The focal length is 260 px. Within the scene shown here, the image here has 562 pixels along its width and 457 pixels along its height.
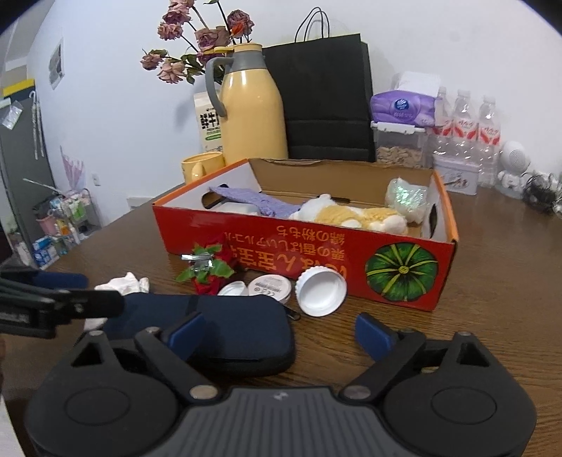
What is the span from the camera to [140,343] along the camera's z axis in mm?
75

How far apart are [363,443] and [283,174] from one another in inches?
17.46

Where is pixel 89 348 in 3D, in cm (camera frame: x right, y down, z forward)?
(-6.6, 3.2, 6.7)

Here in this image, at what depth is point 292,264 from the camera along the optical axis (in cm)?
23.9

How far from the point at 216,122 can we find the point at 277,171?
281 millimetres

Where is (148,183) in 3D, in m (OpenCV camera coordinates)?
(-0.627, -0.329, 1.084)

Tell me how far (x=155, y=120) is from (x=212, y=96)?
64.6cm

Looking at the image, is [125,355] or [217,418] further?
[125,355]

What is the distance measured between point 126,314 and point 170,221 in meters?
0.150

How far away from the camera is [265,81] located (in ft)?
1.434

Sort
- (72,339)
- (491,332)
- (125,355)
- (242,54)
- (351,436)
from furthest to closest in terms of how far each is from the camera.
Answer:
(242,54)
(72,339)
(491,332)
(125,355)
(351,436)

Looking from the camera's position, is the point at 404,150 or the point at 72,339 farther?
the point at 404,150

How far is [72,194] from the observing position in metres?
1.337

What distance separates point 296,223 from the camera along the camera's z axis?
0.691 ft

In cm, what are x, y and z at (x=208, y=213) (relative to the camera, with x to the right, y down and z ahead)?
(-7.3, -4.0, 25.0)

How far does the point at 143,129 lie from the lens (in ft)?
3.049

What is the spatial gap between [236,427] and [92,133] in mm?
1708

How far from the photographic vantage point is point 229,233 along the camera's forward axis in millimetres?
252

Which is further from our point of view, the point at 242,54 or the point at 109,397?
the point at 242,54

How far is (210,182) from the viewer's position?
38.1 centimetres

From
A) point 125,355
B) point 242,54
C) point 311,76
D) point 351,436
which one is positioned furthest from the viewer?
point 311,76

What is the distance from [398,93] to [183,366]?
556mm

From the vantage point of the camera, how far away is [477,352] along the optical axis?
6.9 cm
